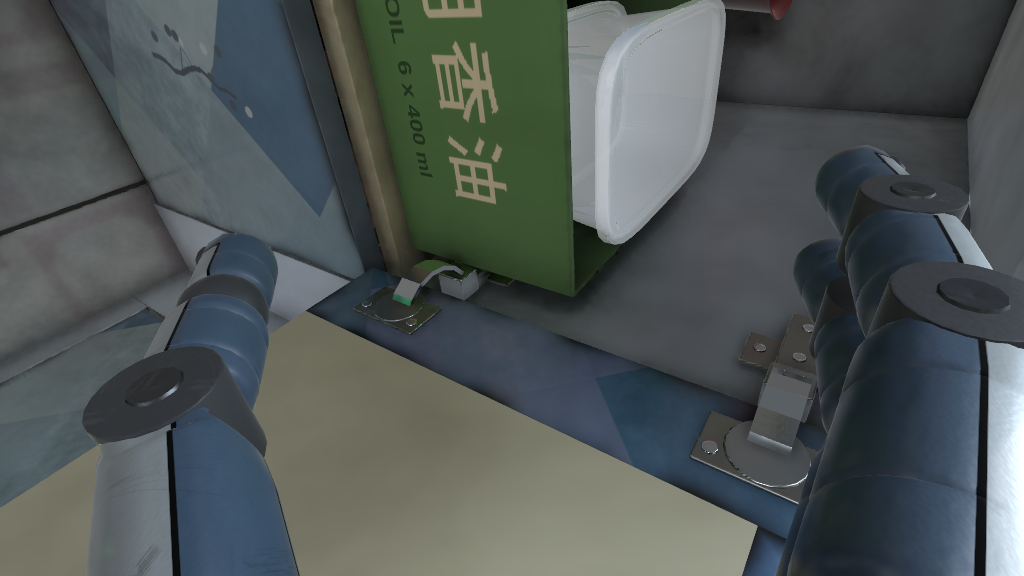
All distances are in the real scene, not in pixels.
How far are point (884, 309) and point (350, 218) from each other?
12.82 inches

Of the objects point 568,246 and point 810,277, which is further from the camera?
point 568,246

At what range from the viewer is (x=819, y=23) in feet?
1.901

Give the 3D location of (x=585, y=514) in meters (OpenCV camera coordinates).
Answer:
(0.028, 0.088, 0.195)

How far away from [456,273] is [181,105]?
268 mm

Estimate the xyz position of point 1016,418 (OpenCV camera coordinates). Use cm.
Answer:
(4.9, 1.3, 4.9)

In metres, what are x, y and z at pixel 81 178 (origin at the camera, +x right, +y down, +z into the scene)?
(-0.436, -0.111, 0.510)

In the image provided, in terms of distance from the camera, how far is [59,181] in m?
0.497

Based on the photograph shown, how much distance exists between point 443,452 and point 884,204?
189 mm

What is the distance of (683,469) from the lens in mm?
206

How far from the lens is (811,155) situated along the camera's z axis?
507 millimetres

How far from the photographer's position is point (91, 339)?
0.512 m

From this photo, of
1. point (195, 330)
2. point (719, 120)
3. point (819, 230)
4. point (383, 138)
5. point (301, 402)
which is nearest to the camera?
point (195, 330)

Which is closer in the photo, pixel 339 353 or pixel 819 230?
pixel 339 353

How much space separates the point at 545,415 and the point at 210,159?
1.206ft

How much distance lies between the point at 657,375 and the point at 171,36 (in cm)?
39.8

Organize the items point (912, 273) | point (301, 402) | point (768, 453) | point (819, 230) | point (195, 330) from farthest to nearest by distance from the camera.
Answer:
point (819, 230) > point (301, 402) > point (768, 453) > point (195, 330) > point (912, 273)

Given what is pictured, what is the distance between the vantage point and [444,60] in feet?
0.903

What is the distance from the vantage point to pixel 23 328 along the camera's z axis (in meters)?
0.504

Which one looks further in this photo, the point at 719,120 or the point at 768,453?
the point at 719,120

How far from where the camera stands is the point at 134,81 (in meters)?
0.430

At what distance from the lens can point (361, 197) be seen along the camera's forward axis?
0.349m

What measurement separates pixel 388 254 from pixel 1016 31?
573 millimetres
